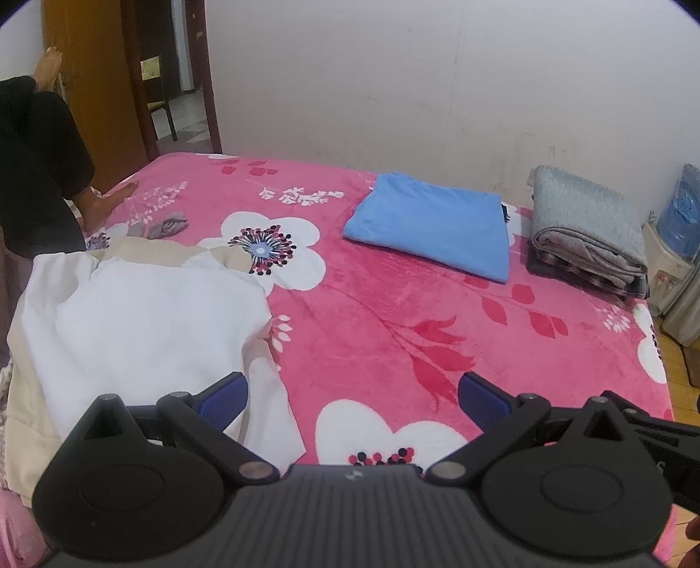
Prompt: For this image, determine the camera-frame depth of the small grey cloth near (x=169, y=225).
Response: approx. 20.9 in

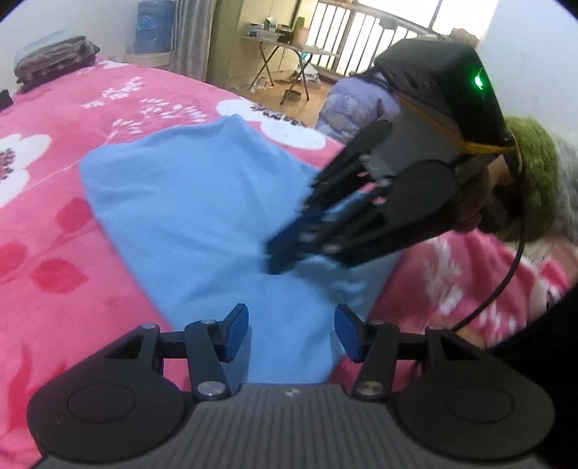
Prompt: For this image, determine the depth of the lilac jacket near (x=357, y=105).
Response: approx. 27.9 in

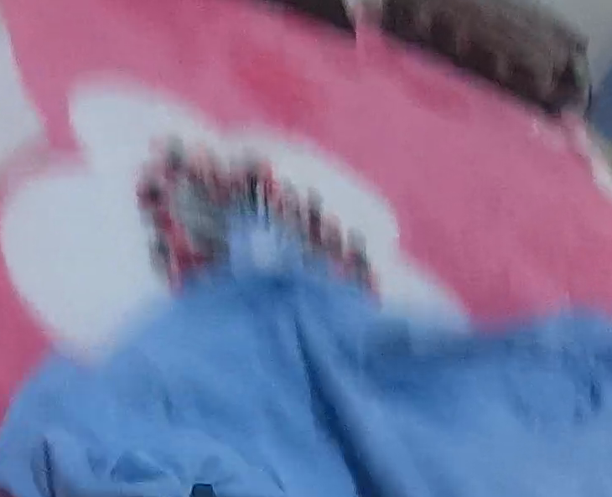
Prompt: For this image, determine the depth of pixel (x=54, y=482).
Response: approx. 5.4 in

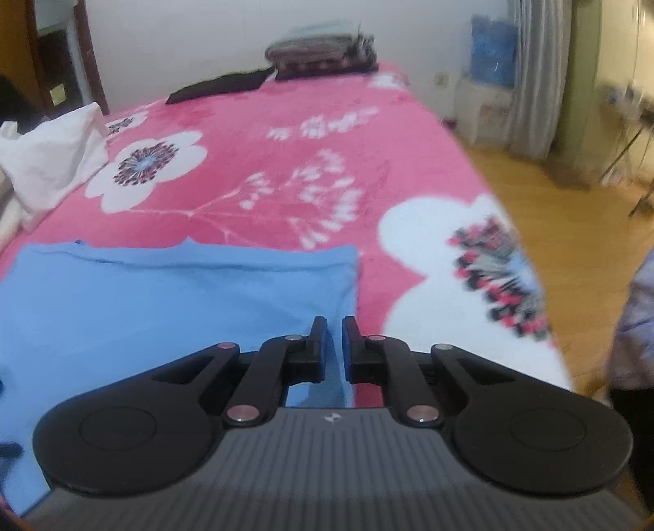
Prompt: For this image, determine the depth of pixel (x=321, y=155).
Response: approx. 13.6 in

